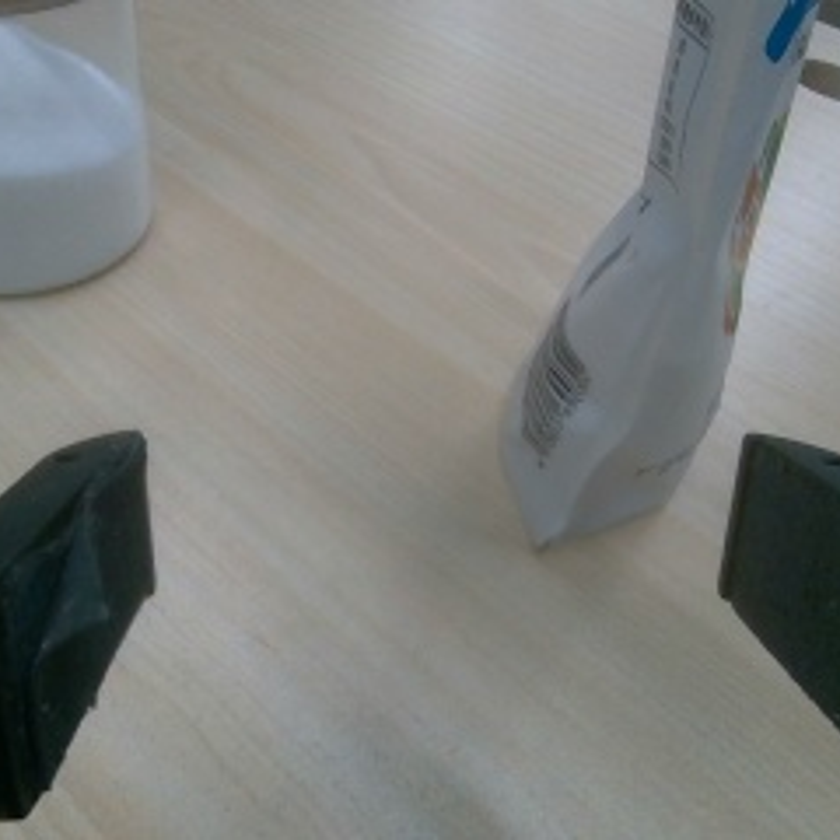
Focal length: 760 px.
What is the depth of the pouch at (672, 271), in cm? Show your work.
Physical size ~ 3.0 cm
Endpoints: (595, 239), (740, 301)
Size in the image = sqrt((740 - 595)**2 + (301 - 239)**2) = 158 px
Depth = focal length * physical size / size in the image = 760 * 3.0 / 158 = 14.4 cm
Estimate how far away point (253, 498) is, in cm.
17.7
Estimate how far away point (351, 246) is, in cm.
24.2
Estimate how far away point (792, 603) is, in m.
0.087
